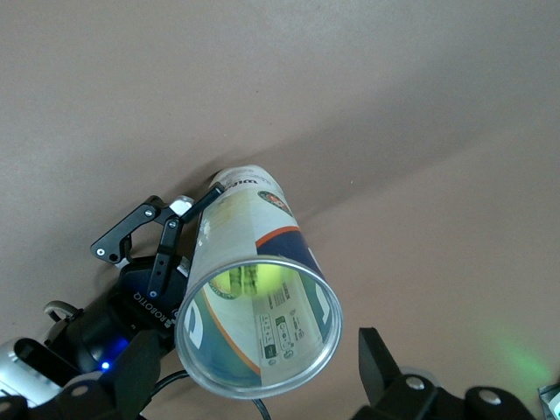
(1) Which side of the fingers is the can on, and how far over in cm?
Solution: Left: 0.2 centimeters
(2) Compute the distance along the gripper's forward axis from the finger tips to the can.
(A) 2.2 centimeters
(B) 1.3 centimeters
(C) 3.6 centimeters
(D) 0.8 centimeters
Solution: (C)
